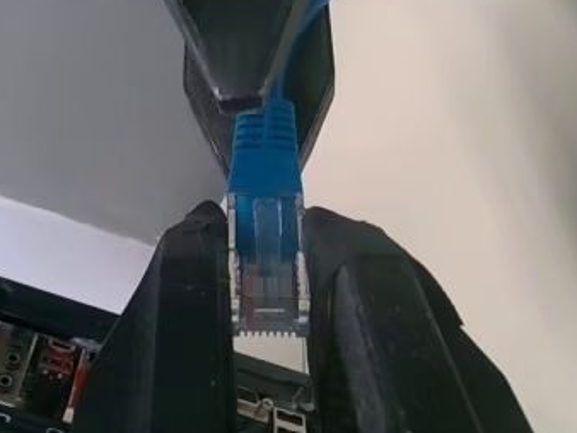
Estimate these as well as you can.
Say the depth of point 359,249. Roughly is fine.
About 8 cm
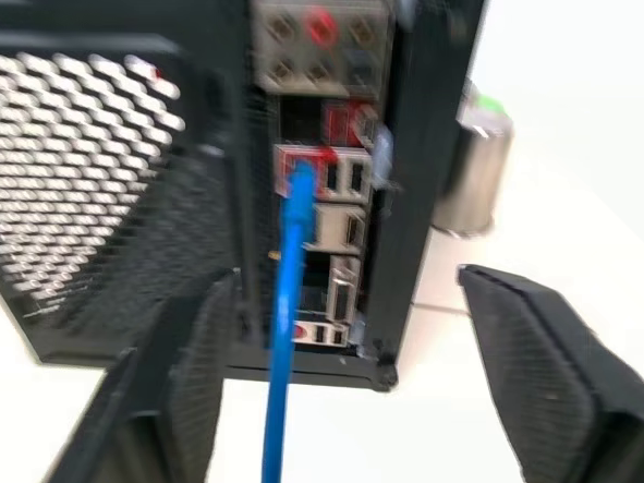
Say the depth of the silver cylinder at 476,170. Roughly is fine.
About 35 cm
